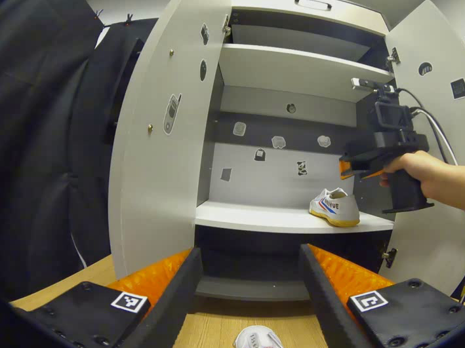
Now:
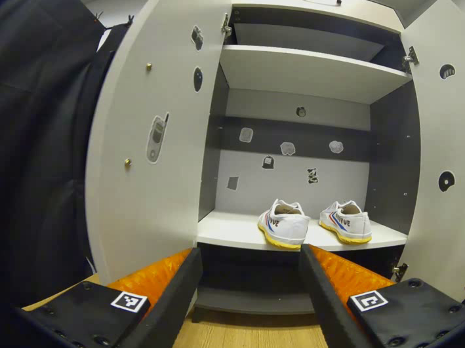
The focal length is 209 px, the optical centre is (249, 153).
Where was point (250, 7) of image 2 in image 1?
[248, 10]
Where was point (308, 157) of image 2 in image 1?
[297, 151]
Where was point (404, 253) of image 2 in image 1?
[392, 238]
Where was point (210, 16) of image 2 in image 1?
[215, 15]
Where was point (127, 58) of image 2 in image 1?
[158, 42]
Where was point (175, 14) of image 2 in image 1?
[190, 11]
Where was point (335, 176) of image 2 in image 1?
[323, 169]
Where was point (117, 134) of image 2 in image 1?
[146, 102]
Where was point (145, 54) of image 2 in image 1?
[169, 42]
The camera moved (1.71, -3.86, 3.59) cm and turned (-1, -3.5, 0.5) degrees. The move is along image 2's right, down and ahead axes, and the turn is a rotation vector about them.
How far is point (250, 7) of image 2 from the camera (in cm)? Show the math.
Match in image 1: (248, 10)
Lens distortion: too large to triangulate
Depth by eye: about 43.0 cm
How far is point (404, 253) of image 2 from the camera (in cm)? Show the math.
Match in image 1: (392, 238)
Lens distortion: too large to triangulate
Depth by eye: about 32.7 cm
